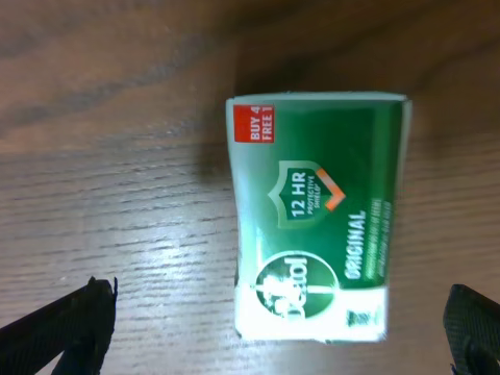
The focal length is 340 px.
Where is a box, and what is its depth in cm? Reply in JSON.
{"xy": [317, 144], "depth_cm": 10.0}
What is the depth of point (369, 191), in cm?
10.3
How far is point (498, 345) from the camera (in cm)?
7.3
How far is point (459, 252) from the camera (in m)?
0.142
